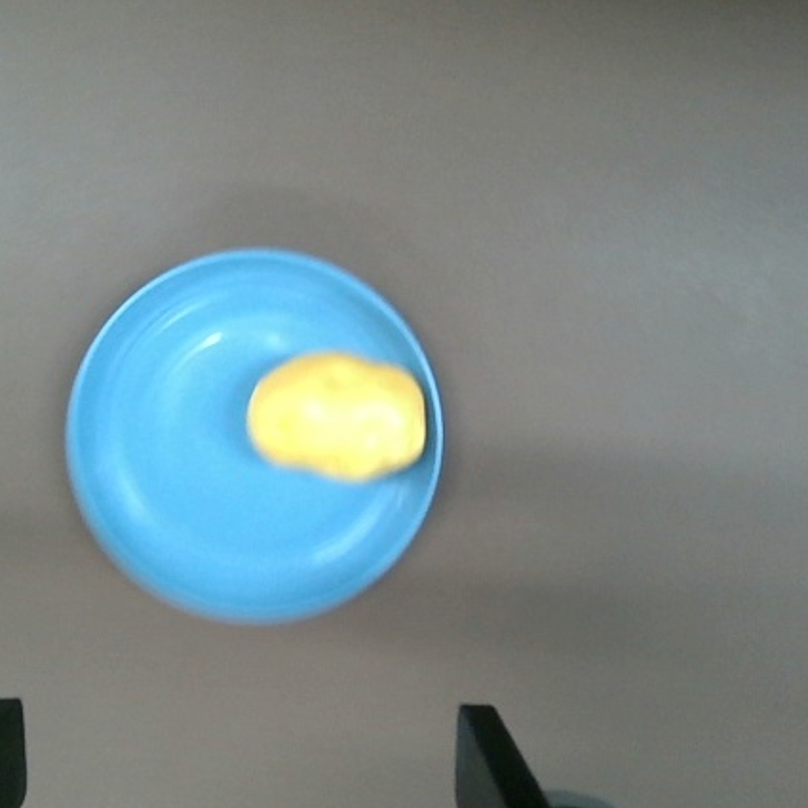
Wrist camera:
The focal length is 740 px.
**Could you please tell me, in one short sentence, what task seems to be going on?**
The gripper seems to be picking up or placing a yellow object on a blue plate.

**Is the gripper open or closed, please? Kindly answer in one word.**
Open

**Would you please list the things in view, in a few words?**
Blue plate, yellow lumpy object, grey surface, dark gripper fingers

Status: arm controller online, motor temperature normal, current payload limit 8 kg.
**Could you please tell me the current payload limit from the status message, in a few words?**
8 kg

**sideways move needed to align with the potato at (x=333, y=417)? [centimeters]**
right: 3.1

